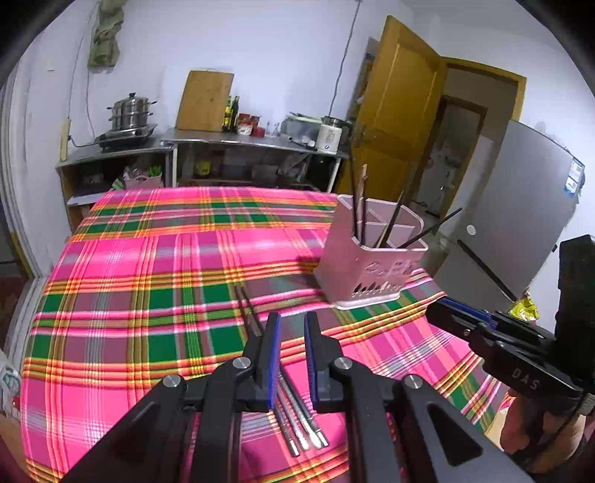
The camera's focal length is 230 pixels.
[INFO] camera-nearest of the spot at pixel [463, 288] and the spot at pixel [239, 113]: The spot at pixel [463, 288]
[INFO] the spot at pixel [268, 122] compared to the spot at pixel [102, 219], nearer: The spot at pixel [102, 219]
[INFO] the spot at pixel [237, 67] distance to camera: 43.6 in
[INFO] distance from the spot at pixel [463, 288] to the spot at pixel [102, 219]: 58.2 in
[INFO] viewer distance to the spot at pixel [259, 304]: 12.1 in
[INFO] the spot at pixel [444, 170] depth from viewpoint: 123.9 in
